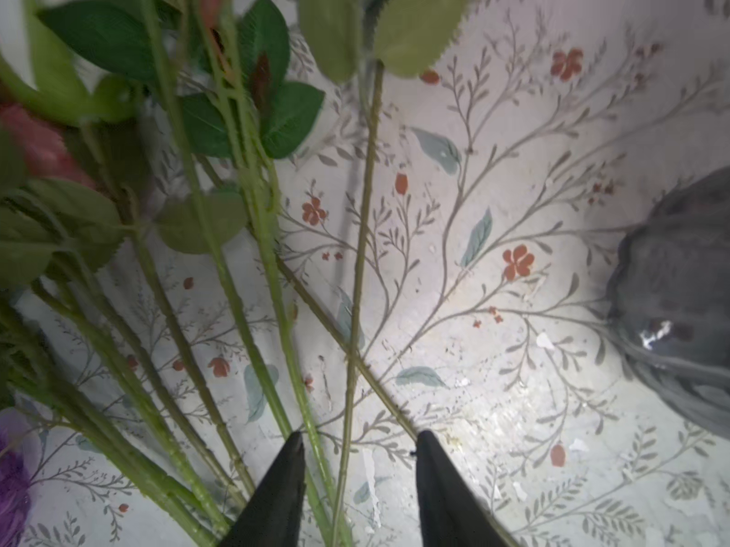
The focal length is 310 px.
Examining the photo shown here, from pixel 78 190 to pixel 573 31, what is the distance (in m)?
0.233

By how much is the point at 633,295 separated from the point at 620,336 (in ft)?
0.062

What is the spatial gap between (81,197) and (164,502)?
0.154 m

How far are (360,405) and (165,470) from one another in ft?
0.400

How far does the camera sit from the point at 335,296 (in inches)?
6.42

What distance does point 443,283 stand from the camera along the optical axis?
158 mm

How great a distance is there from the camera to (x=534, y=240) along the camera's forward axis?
0.502ft

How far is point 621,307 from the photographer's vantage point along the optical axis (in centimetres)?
13.4

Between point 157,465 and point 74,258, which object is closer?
point 74,258

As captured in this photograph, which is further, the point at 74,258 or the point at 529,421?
the point at 529,421

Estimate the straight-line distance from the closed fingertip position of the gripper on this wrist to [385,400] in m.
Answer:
0.067

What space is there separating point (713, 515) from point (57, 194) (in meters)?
0.332

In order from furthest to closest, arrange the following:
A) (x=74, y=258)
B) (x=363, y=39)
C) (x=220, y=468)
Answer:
1. (x=220, y=468)
2. (x=363, y=39)
3. (x=74, y=258)

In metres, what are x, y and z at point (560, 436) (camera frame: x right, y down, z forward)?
(0.098, 0.077, 0.157)

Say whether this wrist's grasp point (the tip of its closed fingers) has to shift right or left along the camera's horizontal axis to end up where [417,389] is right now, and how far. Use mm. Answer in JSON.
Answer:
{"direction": "right", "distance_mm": 30}

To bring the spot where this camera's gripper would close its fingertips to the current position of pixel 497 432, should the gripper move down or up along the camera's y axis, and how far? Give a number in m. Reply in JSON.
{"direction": "down", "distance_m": 0.026}

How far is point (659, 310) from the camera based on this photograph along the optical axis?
0.116 meters

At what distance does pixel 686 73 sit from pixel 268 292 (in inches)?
8.75

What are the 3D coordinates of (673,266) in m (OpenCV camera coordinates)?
(0.112, -0.002, 0.113)

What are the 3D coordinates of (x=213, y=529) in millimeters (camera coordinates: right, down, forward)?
(-87, 138, 174)

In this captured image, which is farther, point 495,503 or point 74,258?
point 495,503

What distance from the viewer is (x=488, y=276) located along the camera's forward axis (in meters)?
0.156

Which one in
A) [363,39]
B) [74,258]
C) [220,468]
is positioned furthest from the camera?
[220,468]

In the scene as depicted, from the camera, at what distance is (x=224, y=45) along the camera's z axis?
0.467 feet

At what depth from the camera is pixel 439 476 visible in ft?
0.243

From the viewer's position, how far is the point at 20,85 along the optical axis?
4.83 inches

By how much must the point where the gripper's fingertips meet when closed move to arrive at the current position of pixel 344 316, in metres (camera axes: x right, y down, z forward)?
(-0.009, -0.030, 0.069)
